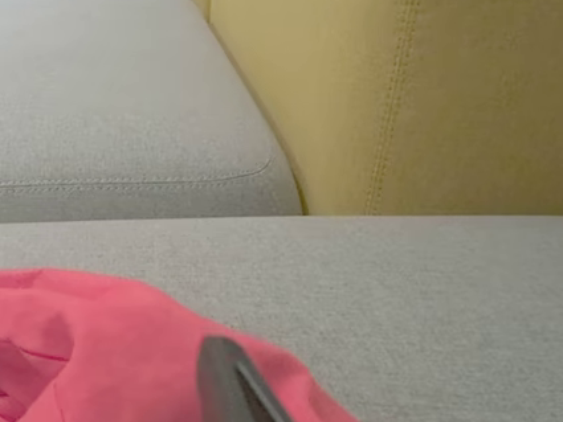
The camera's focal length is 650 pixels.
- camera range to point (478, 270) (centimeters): 39.1
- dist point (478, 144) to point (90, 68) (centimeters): 46.0
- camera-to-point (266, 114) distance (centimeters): 83.8
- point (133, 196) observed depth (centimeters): 59.0
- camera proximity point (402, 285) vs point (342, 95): point (402, 285)
